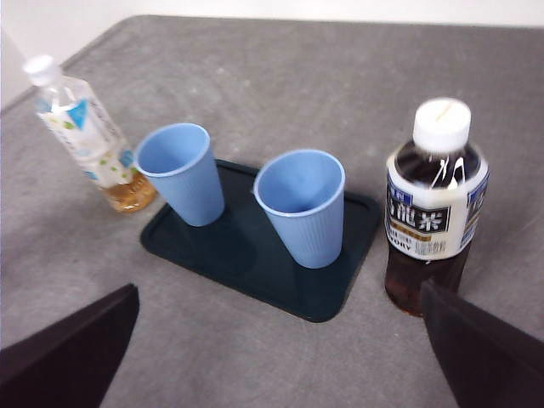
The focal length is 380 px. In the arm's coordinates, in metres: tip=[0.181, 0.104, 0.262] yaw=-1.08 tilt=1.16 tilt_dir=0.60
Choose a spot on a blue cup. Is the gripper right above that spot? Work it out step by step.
Blue cup: at (174, 156)
Going straight down, the gripper lands: below the picture
Error right in the picture ≈ -0.163 m
Error up in the picture ≈ 0.290 m
Picture right, in the arm's axes = (cos(yaw), sin(yaw)) = (cos(-1.08), sin(-1.08)) = (0.471, -0.882)
Picture up, in the arm's axes = (-sin(yaw), cos(yaw)) = (0.882, 0.471)
Move = error right × picture right + error up × picture up = -0.163 × (0.471, -0.882) + 0.290 × (0.882, 0.471) = (0.179, 0.280) m
Target = tip + move = (0.181, 0.104) + (0.179, 0.280) = (0.360, 0.384) m
Length of the move = √(0.179² + 0.280²) = 0.332 m
Lined up (within 0.02 m)? 0.332 ≥ 0.02, so no
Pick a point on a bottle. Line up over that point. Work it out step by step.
Bottle: at (437, 173)
Going straight down, the gripper lands: below the picture
Error right in the picture ≈ 0.083 m
Error up in the picture ≈ 0.118 m
Picture right, in the arm's axes = (cos(yaw), sin(yaw)) = (cos(-1.08), sin(-1.08)) = (0.471, -0.882)
Picture up, in the arm's axes = (-sin(yaw), cos(yaw)) = (0.882, 0.471)
Move = error right × picture right + error up × picture up = 0.083 × (0.471, -0.882) + 0.118 × (0.882, 0.471) = (0.143, -0.018) m
Target = tip + move = (0.181, 0.104) + (0.143, -0.018) = (0.324, 0.086) m
Length of the move = √(0.143² + (-0.018)²) = 0.144 m
Lined up already (within 0.02 m)? 0.144 ≥ 0.02, so no
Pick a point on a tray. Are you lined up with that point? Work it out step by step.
Tray: at (239, 251)
Going straight down, the gripper lands: below the picture
Error right in the picture ≈ -0.103 m
Error up in the picture ≈ 0.199 m
Picture right, in the arm's axes = (cos(yaw), sin(yaw)) = (cos(-1.08), sin(-1.08)) = (0.471, -0.882)
Picture up, in the arm's axes = (-sin(yaw), cos(yaw)) = (0.882, 0.471)
Move = error right × picture right + error up × picture up = -0.103 × (0.471, -0.882) + 0.199 × (0.882, 0.471) = (0.127, 0.185) m
Target = tip + move = (0.181, 0.104) + (0.127, 0.185) = (0.308, 0.289) m
Length of the move = √(0.127² + 0.185²) = 0.224 m
Lined up (within 0.02 m)? 0.224 ≥ 0.02, so no
